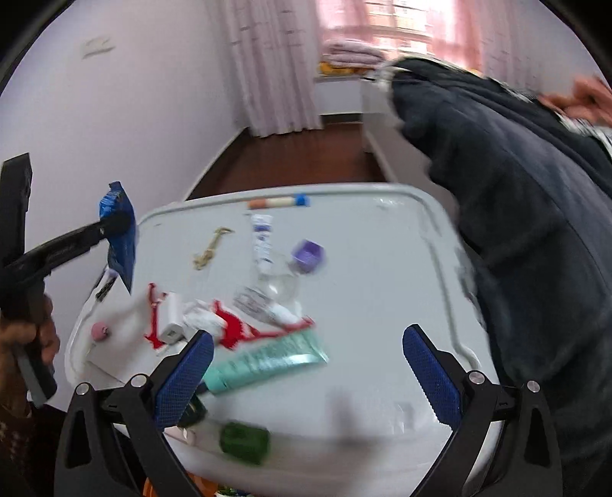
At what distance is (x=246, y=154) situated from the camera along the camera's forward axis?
158.3cm

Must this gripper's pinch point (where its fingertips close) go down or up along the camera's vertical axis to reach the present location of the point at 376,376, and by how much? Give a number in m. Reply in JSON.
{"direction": "down", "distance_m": 0.071}

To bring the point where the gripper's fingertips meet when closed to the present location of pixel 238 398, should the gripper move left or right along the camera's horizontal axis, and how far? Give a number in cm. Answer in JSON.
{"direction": "left", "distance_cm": 7.1}

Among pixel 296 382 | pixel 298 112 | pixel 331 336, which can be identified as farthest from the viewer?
pixel 298 112

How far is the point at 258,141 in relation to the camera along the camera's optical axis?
1732mm

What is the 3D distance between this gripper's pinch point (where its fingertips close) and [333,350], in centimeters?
11.2

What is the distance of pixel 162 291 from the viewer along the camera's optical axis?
0.311 metres

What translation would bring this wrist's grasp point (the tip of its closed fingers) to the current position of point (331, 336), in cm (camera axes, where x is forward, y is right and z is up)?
(10.8, 2.2, -3.8)

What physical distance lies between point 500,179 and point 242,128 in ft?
6.549

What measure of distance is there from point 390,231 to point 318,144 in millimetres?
1437

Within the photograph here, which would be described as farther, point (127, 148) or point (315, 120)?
point (315, 120)

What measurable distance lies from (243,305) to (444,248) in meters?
0.274

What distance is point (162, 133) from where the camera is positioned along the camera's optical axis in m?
0.792

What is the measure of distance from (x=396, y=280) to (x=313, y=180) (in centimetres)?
104.0

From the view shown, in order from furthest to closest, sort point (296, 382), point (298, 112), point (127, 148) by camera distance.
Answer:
point (298, 112)
point (127, 148)
point (296, 382)

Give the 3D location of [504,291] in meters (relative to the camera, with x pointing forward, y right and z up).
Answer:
(0.190, 0.214, -0.029)

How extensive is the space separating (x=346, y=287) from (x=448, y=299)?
0.403 feet

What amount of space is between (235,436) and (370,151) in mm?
1469

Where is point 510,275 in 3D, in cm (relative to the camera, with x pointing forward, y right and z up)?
(18.6, 22.0, -1.1)

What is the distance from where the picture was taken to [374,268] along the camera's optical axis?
28.6 cm

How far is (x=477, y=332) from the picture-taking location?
0.646ft

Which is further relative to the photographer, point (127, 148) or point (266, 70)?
point (266, 70)

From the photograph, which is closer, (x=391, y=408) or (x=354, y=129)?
(x=391, y=408)

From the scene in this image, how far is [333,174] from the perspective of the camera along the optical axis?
3.946 ft

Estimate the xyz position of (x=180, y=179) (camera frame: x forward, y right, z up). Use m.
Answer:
(0.987, -0.636, 0.428)

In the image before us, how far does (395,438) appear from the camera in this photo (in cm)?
15.7

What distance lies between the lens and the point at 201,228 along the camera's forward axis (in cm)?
39.7
